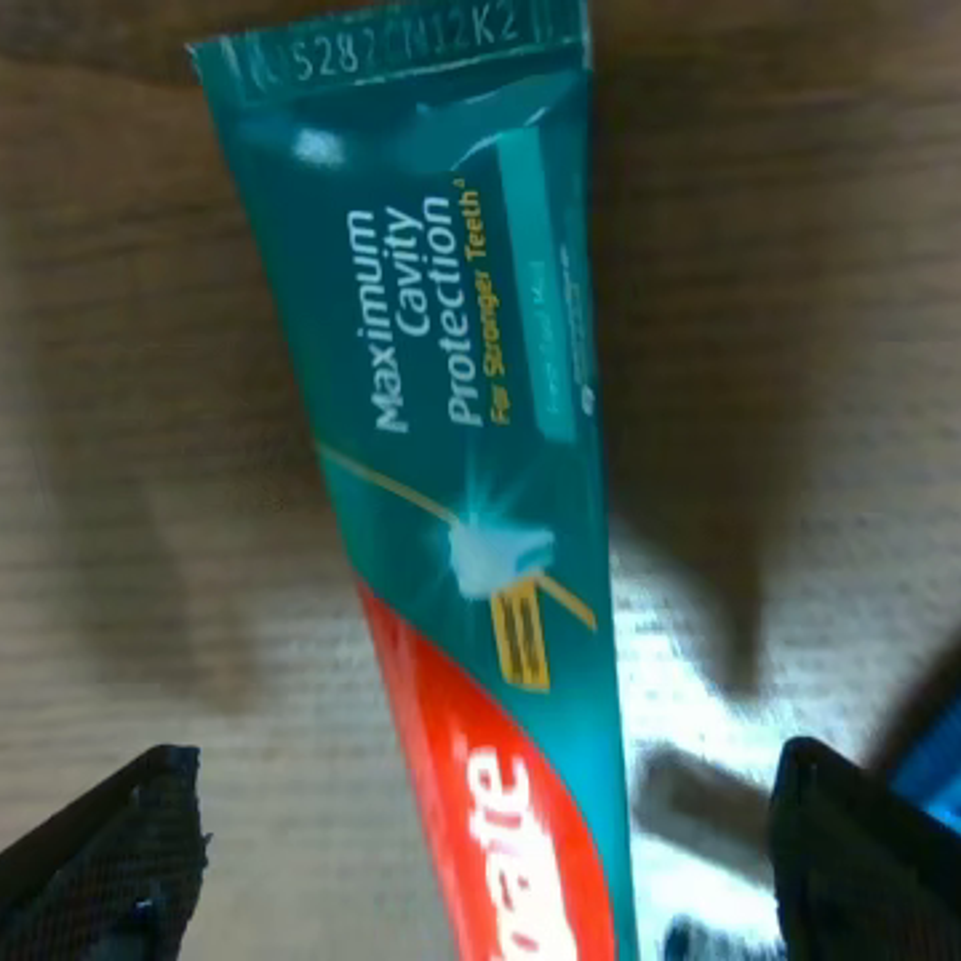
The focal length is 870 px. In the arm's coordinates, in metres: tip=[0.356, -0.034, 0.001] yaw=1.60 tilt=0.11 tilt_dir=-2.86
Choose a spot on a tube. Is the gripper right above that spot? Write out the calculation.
Tube: at (460, 481)
Going straight down, the gripper lands at: (456, 788)
Error right in the image ≈ 0.000 m
Error up in the image ≈ 0.036 m
Image right, in the arm's axes = (cos(yaw), sin(yaw)) = (cos(1.60), sin(1.60)) = (-0.029, 1.000)
Image up, in the arm's axes = (-sin(yaw), cos(yaw)) = (-1.000, -0.029)
Move = error right * image right + error up * image up = 0.000 * (-0.029, 1.000) + 0.036 * (-1.000, -0.029) = (-0.036, -0.001) m
New position = tip + move = (0.356, -0.034) + (-0.036, -0.001) = (0.320, -0.035) m
Length of the move = sqrt((-0.036)^2 + (-0.001)^2) = 0.036 m
Lined up (within 0.02 m)? 0.036 >= 0.02, so no
